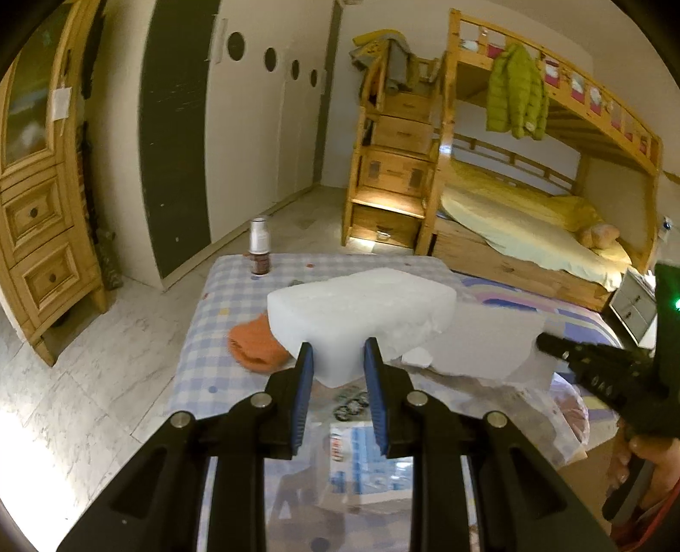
Please tell me the depth of the wooden bunk bed near (517,267) as seen from the camera. A rough figure will do. Tell me briefly. -> Looks like 128 centimeters.
what depth is the white foam block near (360,311) at
A rough figure will do. Tell me briefly. -> Maybe 13 centimeters.
Find out if the spot at (322,496) is farther than 8 centimeters from the camera
(Y/N) -> Y
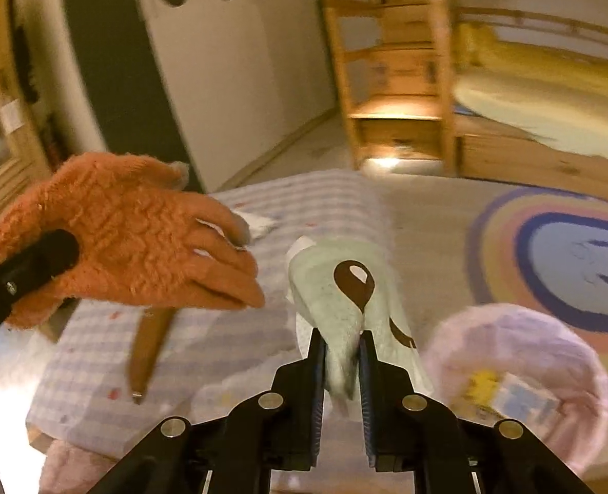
Please tell me the depth of the pale green wrapper near (344,294) as seen from the camera. A rough figure will do. Tell me briefly. -> Looks like 12 centimeters.
what depth is the spot at (357,140) at
A rough figure will do. Tell me briefly. -> Maybe 144 centimeters.
Find out if the spot at (554,213) is farther than 40 centimeters from the camera
(Y/N) -> Y
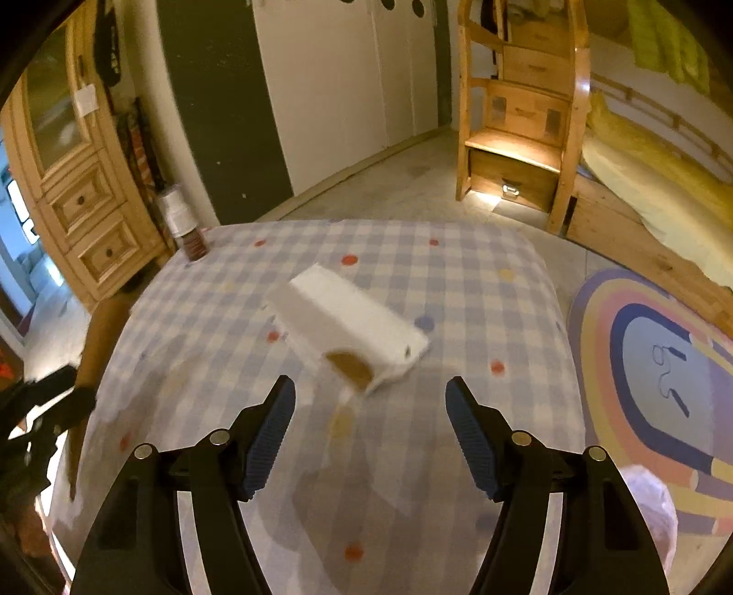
Please tell me the depth of the flattened white package near (353,330) as seen from the camera. A rough figure will do. Tell me briefly. -> Looks like 19 centimeters.
what depth is the spot at (555,112) at
A rough figure will do. Tell me briefly. -> Maybe 83 centimeters.
Find out if the spot at (224,337) is farther than 50 centimeters from the camera
(Y/N) -> N
